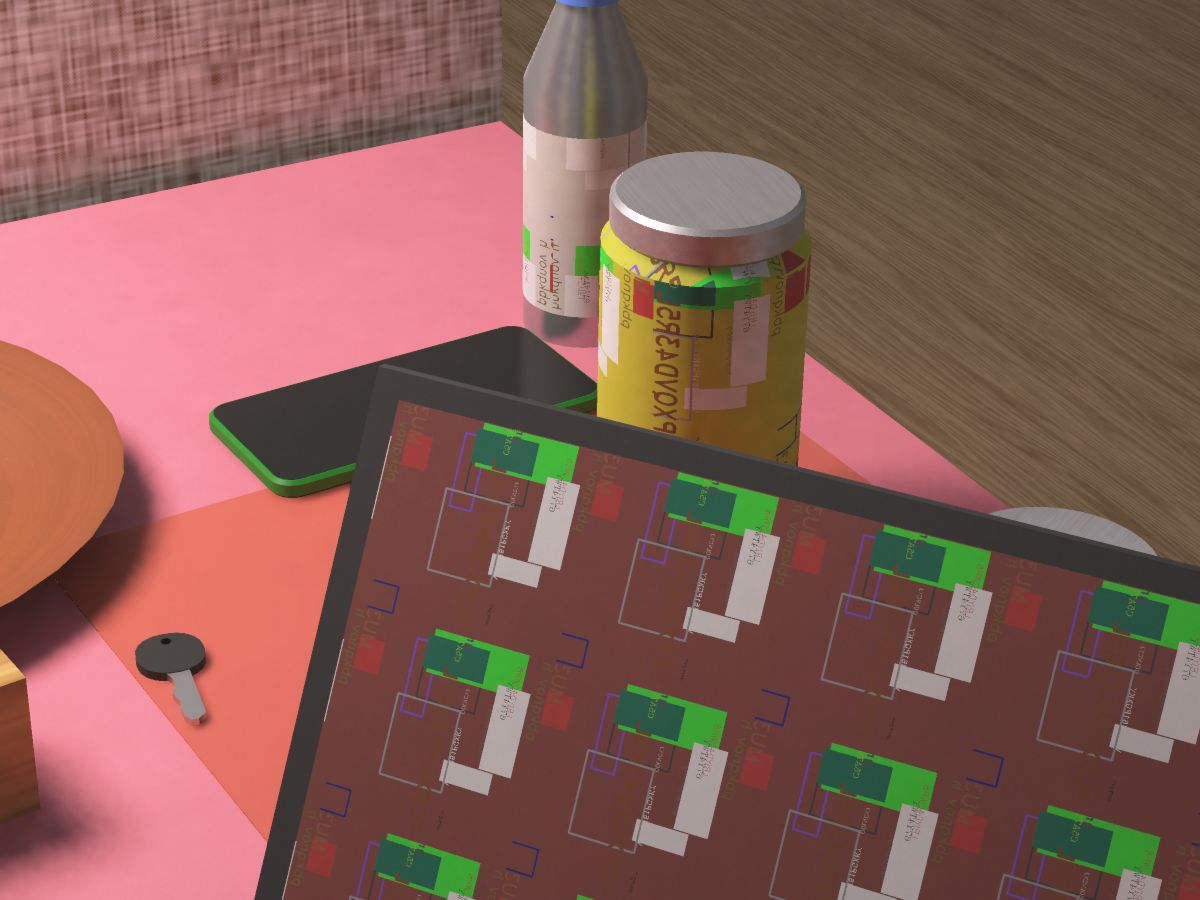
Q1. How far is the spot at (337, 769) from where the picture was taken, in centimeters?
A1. about 76.9 centimeters

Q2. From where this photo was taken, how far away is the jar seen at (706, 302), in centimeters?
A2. about 93.8 centimeters

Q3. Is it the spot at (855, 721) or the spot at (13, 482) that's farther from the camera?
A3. the spot at (13, 482)

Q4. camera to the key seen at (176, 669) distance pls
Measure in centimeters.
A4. about 94.3 centimeters

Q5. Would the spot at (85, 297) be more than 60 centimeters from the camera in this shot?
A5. yes

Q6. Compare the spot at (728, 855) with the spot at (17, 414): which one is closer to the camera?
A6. the spot at (728, 855)

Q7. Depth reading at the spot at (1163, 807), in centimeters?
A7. about 68.4 centimeters

